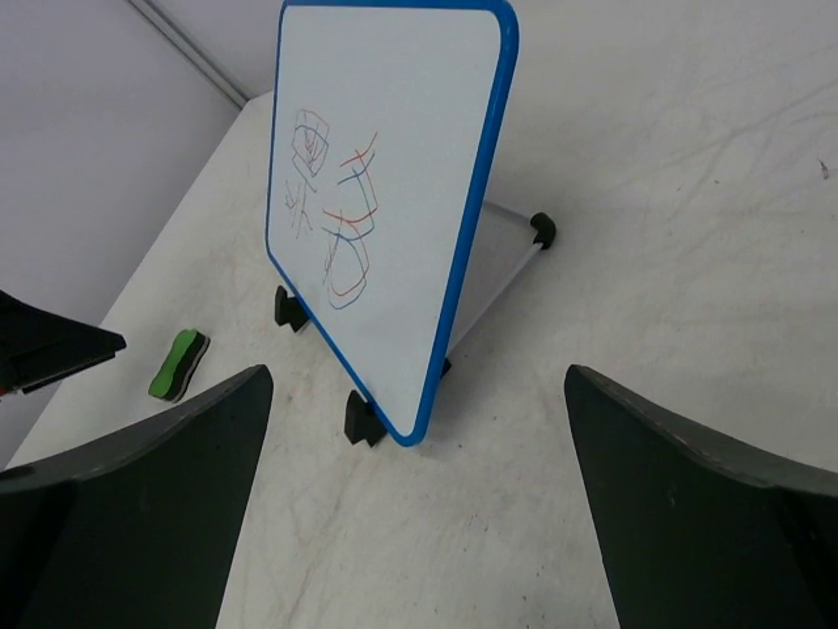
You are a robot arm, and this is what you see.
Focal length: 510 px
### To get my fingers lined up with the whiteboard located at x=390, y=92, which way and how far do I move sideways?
14 millimeters left

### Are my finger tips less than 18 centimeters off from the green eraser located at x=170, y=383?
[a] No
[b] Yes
a

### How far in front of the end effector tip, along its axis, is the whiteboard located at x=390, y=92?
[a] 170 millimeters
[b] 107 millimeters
a

